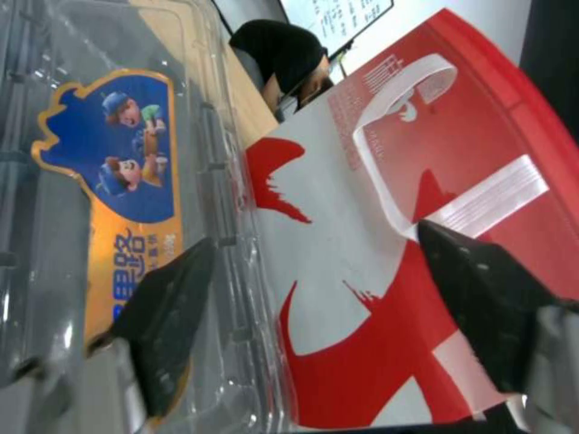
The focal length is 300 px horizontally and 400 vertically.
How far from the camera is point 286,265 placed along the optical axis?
298 mm

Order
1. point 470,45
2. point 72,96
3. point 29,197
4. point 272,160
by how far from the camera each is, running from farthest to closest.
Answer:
point 272,160
point 470,45
point 72,96
point 29,197

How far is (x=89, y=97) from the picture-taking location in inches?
8.57

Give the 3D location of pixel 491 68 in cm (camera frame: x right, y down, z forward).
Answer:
(17.1, -9.5, 24.5)

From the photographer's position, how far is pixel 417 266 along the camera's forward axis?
24.0 cm

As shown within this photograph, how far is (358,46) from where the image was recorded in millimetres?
2846

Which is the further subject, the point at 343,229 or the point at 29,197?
the point at 343,229

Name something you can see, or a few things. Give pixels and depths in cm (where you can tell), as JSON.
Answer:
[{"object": "takeout bag", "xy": [374, 241], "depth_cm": 26.1}, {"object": "clear lid", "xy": [120, 181]}]

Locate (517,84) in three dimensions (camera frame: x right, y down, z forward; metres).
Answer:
(0.179, -0.079, 0.228)

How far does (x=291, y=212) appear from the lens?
31.5cm

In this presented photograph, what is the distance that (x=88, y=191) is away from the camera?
190mm

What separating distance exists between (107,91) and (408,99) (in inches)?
10.08

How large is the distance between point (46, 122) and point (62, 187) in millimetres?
35

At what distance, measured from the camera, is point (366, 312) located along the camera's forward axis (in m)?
0.25

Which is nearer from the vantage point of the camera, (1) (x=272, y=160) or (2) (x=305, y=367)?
(2) (x=305, y=367)

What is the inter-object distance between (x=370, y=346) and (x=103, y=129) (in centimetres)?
24.6

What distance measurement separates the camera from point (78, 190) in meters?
0.18

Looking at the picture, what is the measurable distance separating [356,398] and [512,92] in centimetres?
22.0
